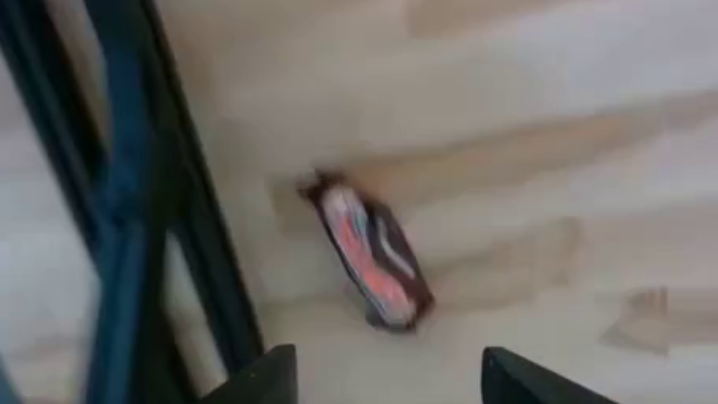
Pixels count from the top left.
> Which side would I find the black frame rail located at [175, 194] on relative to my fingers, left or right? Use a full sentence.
The black frame rail located at [175, 194] is positioned to the gripper's left.
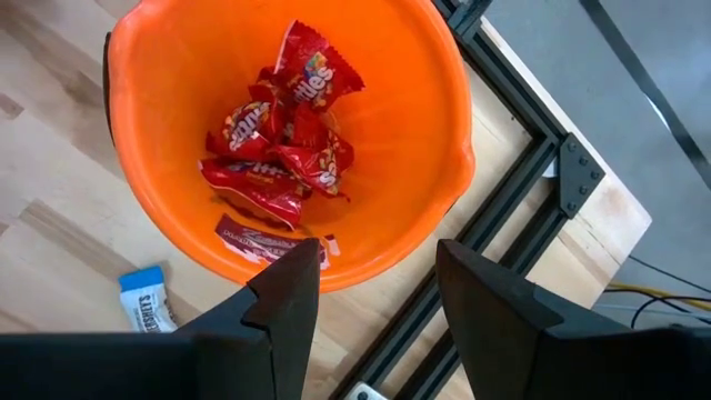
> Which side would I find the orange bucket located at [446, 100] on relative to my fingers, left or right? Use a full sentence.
The orange bucket located at [446, 100] is positioned to the gripper's right.
